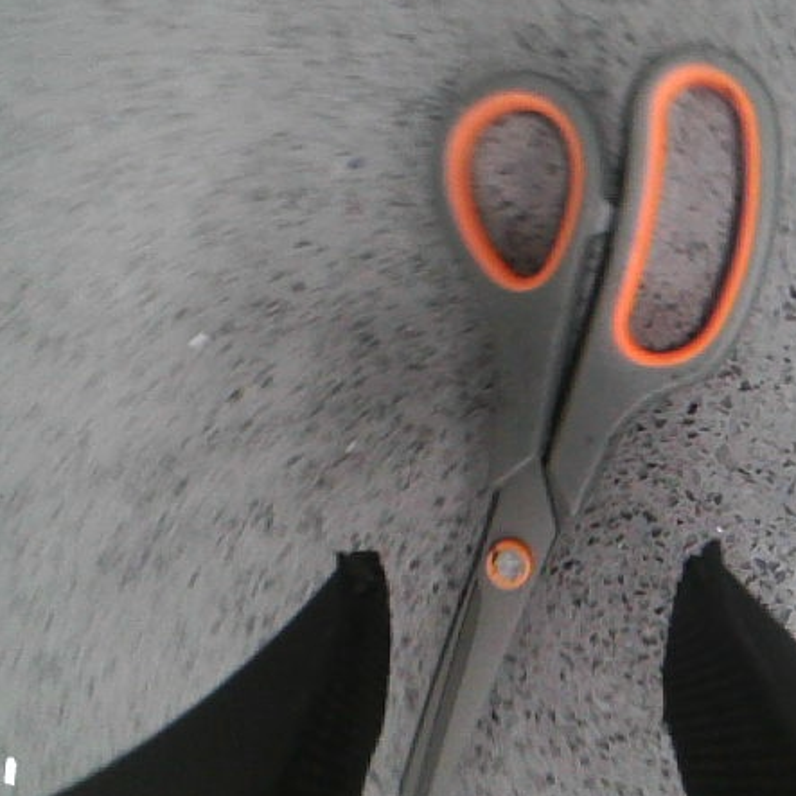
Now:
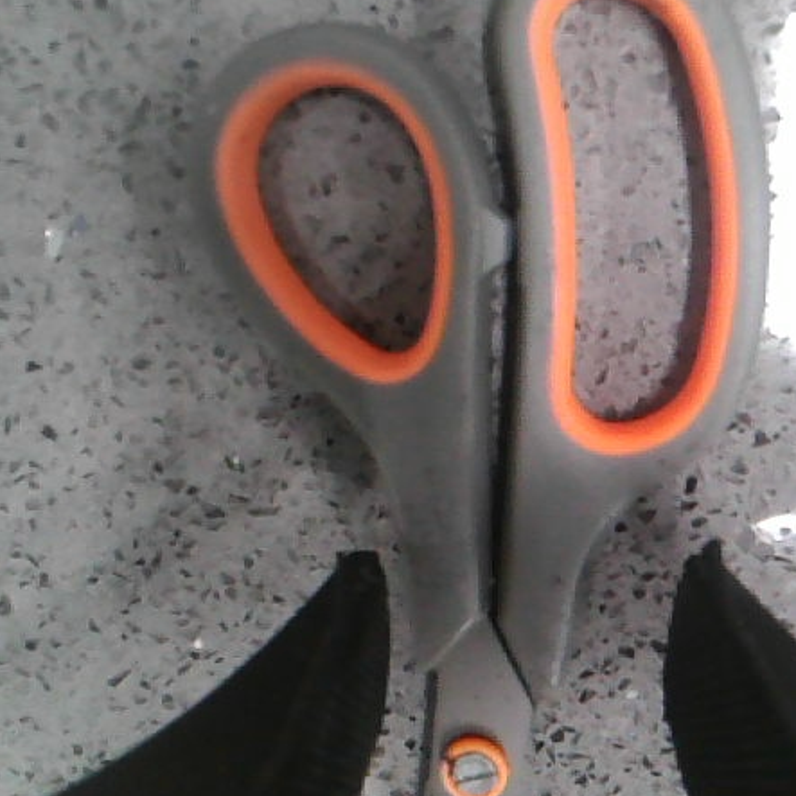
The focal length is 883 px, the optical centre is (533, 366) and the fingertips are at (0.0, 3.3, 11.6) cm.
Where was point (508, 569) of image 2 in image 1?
[560, 430]
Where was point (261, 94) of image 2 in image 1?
[485, 107]
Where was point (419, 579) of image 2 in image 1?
[503, 425]
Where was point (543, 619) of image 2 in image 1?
[576, 465]
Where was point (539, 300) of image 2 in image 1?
[620, 258]
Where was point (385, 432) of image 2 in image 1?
[504, 323]
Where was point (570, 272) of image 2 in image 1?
[644, 247]
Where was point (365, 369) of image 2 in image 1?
[502, 279]
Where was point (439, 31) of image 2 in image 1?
[600, 91]
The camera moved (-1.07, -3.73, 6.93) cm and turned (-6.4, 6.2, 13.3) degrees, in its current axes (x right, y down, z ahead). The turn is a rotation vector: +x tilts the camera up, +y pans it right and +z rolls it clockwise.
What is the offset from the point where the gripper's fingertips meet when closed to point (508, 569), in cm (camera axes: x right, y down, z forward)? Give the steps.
Same point in image 1: (560, 430)
Lens distortion: small
Corrected for the turn = (560, 430) rotated by (6.4, -6.2, -13.3) degrees = (468, 335)
Parallax in y = 335 − 569 = -234 px
Pixels from centre = 335 − 366 = -31 px
Depth = (focal length × move down − pixels from centre × move ahead) / parallax = (883 × (-3.73) − (-31) × 6.93) / (-234) = (-3293.59 − (-214.83)) / (-234) = -3078.76 / (-234) = 13.2 cm
Right of the camera = (x − centre x) × depth / focal length = (508 − 533) × 13.2 / 883 = -0.4 cm
Down from the camera = (y − centre y) × depth / focal length = (569 − 366) × 13.2 / 883 = 3.0 cm
Offset = (right, down, depth) − fingertips = (-0.4, 3.0, 13.2) − (0.0, 3.3, 11.6) = (-0.4, -0.3, 1.6) cm
If I closed now, would that point be between the fingertips? no
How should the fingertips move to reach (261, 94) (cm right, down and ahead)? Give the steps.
Same point in image 1: (485, 107)
Lens distortion: small
Corrected for the turn = (485, 107) rotated by (6.4, -6.2, -13.3) degrees = (311, 22)
Parallax in y = 22 − 94 = -72 px
Pixels from centre = 22 − 366 = -344 px
Depth = (focal length × move down − pixels from centre × move ahead) / parallax = (883 × (-3.73) − (-344) × 6.93) / (-72) = (-3293.59 − (-2383.92)) / (-72) = -909.67 / (-72) = 12.6 cm
Right of the camera = (x − centre x) × depth / focal length = (261 − 533) × 12.6 / 883 = -3.9 cm
Down from the camera = (y − centre y) × depth / focal length = (94 − 366) × 12.6 / 883 = -3.9 cm
Offset = (right, down, depth) − fingertips = (-3.9, -3.9, 12.6) − (0.0, 3.3, 11.6) = (-3.9, -7.2, 1.0) cm
If I closed now, would that point be between the fingertips? no
